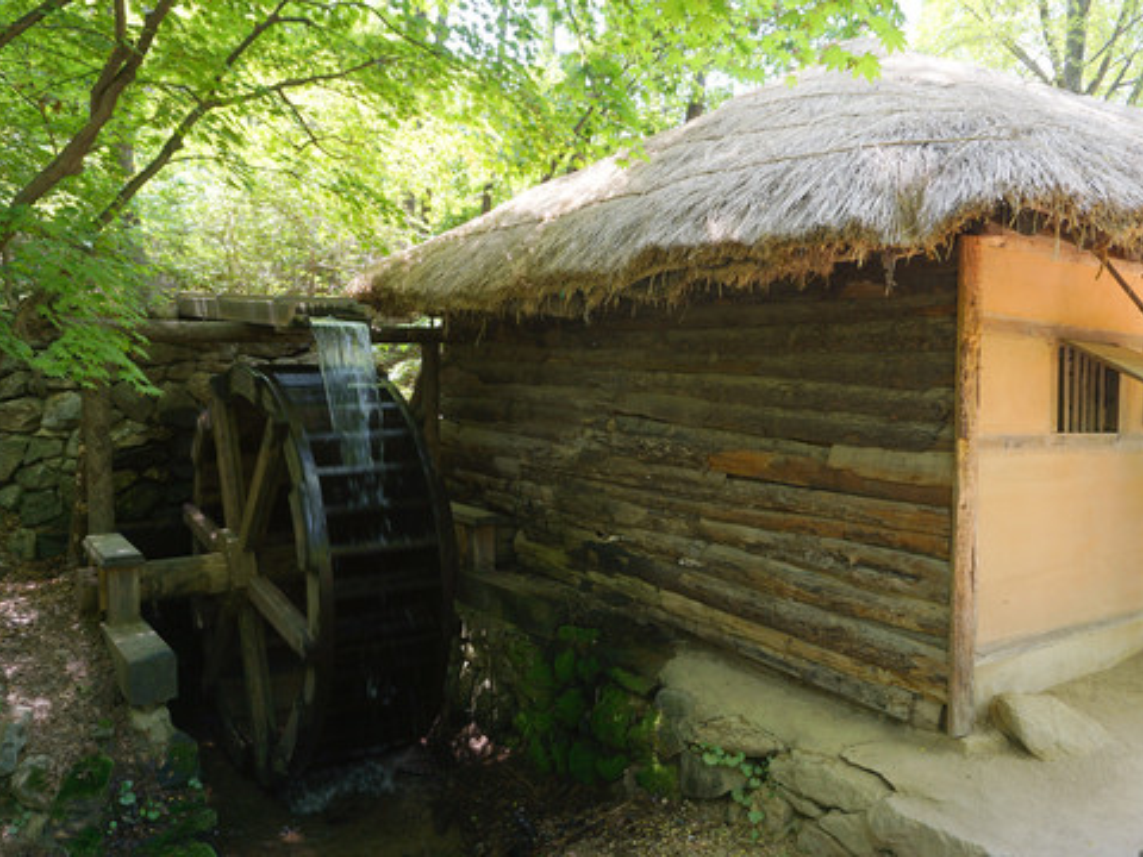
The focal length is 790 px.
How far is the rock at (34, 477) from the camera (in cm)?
571.9
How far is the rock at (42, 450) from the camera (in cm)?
576.2
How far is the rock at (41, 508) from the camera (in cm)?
567.2
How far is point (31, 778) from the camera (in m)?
3.627
